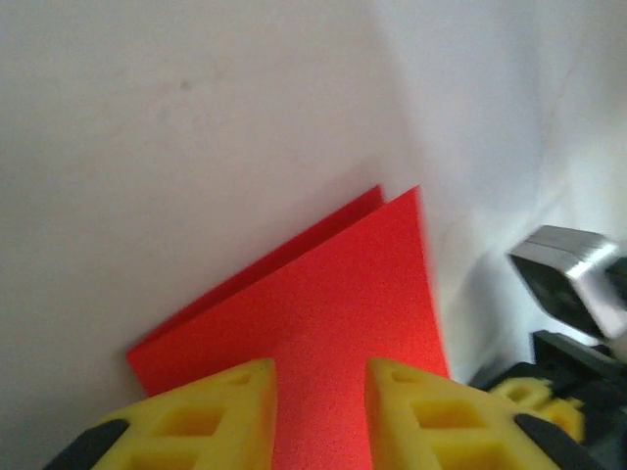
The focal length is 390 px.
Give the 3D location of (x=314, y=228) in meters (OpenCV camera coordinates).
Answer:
(0.000, -0.002, 0.122)

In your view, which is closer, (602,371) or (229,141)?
(229,141)

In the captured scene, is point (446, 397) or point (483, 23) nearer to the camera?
point (446, 397)

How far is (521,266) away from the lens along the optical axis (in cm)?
18.0

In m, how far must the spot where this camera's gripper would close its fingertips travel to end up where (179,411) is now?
0.035

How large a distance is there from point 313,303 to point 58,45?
3.58 inches

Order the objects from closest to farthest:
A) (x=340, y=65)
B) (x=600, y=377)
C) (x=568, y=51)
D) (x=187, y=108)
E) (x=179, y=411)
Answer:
1. (x=179, y=411)
2. (x=187, y=108)
3. (x=340, y=65)
4. (x=600, y=377)
5. (x=568, y=51)

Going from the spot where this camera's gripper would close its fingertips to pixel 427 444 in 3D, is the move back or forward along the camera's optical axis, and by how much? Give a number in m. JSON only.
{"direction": "back", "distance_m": 0.036}

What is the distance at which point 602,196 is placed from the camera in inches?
14.35

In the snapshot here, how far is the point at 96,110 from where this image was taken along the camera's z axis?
7.9 centimetres

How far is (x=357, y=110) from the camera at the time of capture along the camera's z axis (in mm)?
130

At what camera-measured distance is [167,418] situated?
67 millimetres

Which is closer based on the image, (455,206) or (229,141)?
(229,141)

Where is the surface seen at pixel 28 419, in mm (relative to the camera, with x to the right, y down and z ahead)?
(-57, 37, 76)

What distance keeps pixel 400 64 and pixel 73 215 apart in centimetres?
12.0

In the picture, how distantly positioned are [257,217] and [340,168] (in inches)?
1.41

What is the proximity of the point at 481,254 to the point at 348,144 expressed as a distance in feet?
0.378

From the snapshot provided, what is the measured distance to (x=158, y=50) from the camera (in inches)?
3.37

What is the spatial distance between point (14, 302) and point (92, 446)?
0.112ft

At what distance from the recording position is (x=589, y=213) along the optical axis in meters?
0.338

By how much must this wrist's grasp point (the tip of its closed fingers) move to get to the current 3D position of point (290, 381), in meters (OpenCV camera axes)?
(-0.009, 0.011, 0.027)

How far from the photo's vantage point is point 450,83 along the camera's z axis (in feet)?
0.546

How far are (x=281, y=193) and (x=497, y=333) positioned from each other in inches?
7.10

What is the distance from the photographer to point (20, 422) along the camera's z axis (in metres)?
0.075

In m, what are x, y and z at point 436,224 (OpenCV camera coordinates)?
(0.054, -0.004, 0.171)

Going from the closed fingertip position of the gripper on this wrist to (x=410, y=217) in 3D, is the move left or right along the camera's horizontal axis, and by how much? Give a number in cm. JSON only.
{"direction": "right", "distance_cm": 3.6}

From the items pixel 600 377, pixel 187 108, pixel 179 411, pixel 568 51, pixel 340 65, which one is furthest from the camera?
pixel 568 51
